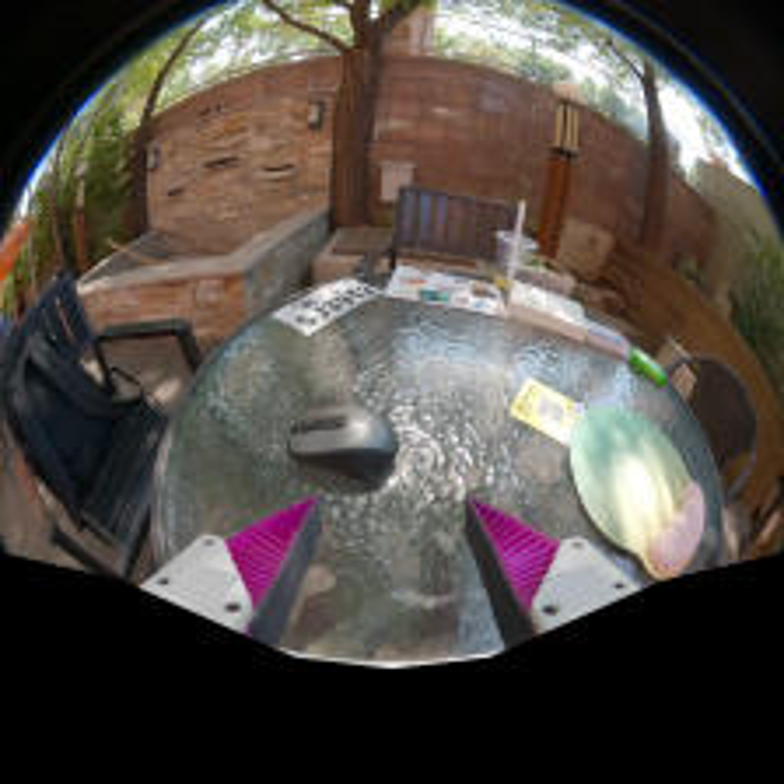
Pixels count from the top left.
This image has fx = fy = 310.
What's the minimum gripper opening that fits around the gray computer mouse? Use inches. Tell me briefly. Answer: 2.2 in or so.
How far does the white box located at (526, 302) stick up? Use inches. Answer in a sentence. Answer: It's 1.2 in tall.
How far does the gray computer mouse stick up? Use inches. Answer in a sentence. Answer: It stands 1.4 in high.
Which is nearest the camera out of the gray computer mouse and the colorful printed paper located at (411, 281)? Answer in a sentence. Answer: It looks like the gray computer mouse is nearer.
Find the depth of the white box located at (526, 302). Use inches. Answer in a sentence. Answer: The camera is 18.5 in from the white box located at (526, 302).
